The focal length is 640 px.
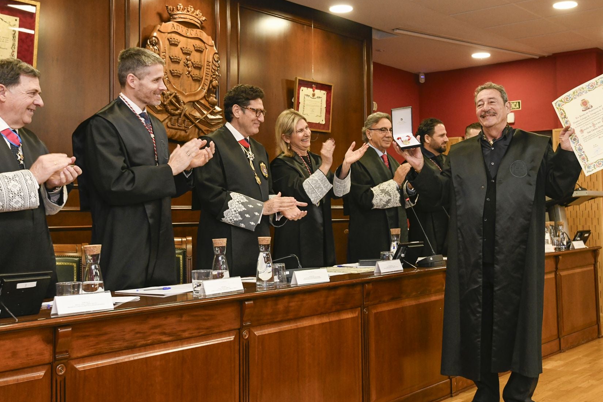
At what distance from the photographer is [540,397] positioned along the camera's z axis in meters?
3.47

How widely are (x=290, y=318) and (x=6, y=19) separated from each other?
2.47m

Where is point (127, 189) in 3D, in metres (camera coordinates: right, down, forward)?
(-0.69, -0.05, 2.57)

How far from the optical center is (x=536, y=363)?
9.45 ft

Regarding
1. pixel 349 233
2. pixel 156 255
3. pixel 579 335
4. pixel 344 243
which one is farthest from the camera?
pixel 344 243

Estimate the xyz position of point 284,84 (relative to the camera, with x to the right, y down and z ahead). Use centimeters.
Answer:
(-14, -97, 540)

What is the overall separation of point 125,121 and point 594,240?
19.1ft

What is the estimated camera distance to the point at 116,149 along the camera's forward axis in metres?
2.66

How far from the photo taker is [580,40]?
6.75 m

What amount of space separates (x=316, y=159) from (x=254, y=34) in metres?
1.59

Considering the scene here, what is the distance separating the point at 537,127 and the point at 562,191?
15.8ft

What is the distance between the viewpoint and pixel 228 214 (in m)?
3.06

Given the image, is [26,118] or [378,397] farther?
[378,397]

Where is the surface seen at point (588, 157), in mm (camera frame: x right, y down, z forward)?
(1282, -195, 2869)

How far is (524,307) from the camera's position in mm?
2905

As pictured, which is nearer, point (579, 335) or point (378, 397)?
point (378, 397)

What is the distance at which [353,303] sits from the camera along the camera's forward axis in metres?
2.87

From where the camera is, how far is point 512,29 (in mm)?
6297

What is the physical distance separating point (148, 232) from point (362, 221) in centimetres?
169

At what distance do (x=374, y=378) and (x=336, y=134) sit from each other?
3309 millimetres

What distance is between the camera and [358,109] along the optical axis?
20.1ft

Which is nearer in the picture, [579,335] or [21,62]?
[21,62]

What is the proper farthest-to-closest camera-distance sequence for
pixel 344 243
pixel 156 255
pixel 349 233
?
pixel 344 243 > pixel 349 233 > pixel 156 255
